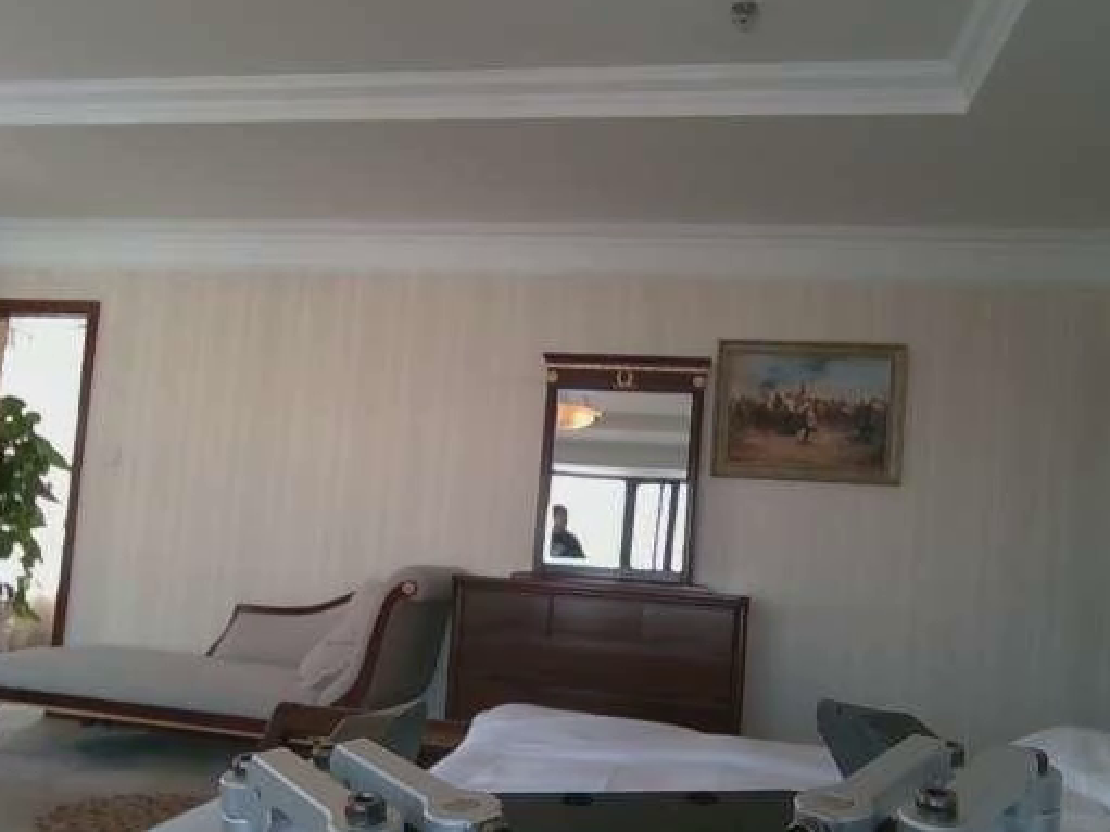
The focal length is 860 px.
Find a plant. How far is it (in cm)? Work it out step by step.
Location: (24, 455)
Edges: (15, 612), (37, 413)
Span in the image = sqrt((37 - 15)^2 + (612 - 413)^2) = 200 px
True span ≈ 109.1 cm
Depth = focal length * true span / span in the image = 860 * 109.1 / 200 = 469.1 cm
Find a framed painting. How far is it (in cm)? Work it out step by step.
Location: (802, 411)
Edges: (715, 408), (904, 415)
Span in the image = sqrt((904 - 715)^2 + (415 - 408)^2) = 189 px
True span ≈ 80.3 cm
Depth = focal length * true span / span in the image = 860 * 80.3 / 189 = 365.4 cm
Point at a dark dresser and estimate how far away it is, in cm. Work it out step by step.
Location: (628, 650)
Edges: (453, 646), (744, 660)
Span in the image = sqrt((744 - 453)^2 + (660 - 646)^2) = 291 px
True span ≈ 113.6 cm
Depth = focal length * true span / span in the image = 860 * 113.6 / 291 = 335.7 cm
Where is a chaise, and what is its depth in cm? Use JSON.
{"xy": [359, 650], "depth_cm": 322.3}
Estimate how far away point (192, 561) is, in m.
4.121
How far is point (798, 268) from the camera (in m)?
3.772
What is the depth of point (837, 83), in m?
2.786
